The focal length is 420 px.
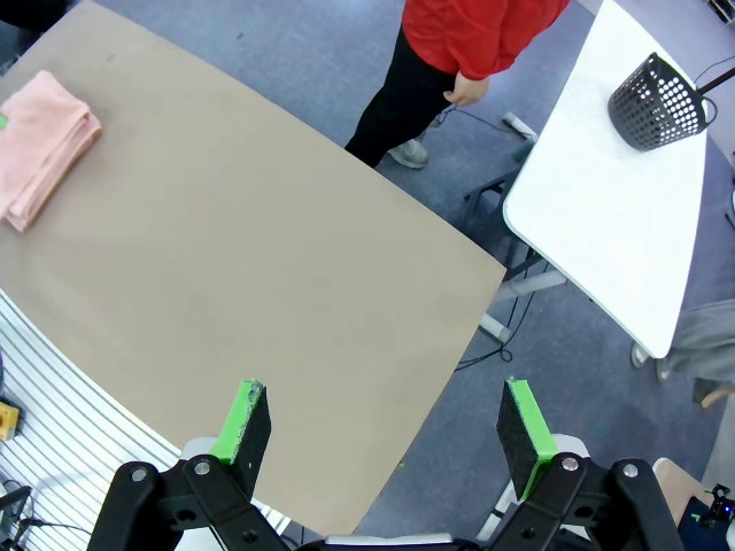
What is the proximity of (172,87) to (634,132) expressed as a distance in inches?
43.56

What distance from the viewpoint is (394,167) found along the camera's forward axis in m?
1.773

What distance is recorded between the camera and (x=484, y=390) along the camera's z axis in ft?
5.419

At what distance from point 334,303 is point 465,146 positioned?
1460 mm

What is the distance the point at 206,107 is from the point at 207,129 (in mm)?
50

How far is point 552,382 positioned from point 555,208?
3.761 ft

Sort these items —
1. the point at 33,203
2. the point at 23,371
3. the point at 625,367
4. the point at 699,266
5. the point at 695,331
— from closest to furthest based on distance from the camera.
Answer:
the point at 33,203
the point at 23,371
the point at 695,331
the point at 625,367
the point at 699,266

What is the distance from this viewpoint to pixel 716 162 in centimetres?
236.2

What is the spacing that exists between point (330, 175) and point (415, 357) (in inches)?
14.20

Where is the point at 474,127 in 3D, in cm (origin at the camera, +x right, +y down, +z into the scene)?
(52.3, -76.4, 191.3)

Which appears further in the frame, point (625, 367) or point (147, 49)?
point (625, 367)

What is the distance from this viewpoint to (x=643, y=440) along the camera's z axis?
5.914 feet

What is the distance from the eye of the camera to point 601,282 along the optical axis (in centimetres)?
85.8

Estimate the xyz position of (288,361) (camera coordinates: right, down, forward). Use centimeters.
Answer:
(-13.1, 12.8, 66.8)

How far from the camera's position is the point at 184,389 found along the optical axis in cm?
62.1

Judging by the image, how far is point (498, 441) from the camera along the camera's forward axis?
5.338ft

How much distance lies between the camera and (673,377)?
193.1 centimetres

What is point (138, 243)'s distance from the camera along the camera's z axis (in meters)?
0.640

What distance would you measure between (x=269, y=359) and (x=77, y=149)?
0.530 m

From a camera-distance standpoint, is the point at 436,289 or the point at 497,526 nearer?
the point at 436,289

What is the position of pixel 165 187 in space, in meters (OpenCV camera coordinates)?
(-0.359, -0.169, 0.667)

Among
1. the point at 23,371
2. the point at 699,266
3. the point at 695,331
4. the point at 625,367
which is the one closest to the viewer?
the point at 23,371

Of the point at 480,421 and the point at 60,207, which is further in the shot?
the point at 480,421
